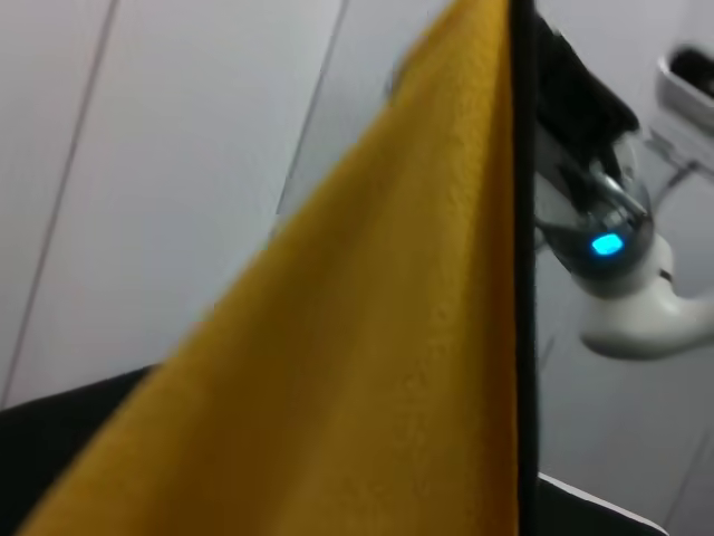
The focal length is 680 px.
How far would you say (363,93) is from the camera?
2.638 ft

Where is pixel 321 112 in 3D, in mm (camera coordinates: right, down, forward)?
(-33, -191, 819)

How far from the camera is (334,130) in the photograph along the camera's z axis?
81.9cm

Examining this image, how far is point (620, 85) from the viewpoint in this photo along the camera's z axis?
2.353ft

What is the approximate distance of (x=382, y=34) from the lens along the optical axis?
79.0cm

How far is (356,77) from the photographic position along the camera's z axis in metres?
0.803

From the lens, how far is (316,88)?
2.656 ft

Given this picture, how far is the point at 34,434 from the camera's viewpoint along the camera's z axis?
21.64 inches

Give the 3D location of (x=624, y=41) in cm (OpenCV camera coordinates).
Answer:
(28.5, -23.8, 71.2)

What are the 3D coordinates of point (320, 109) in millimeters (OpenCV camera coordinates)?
(-35, -194, 819)

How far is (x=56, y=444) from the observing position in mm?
545

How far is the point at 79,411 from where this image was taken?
23.82 inches

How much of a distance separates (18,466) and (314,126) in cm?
49.3
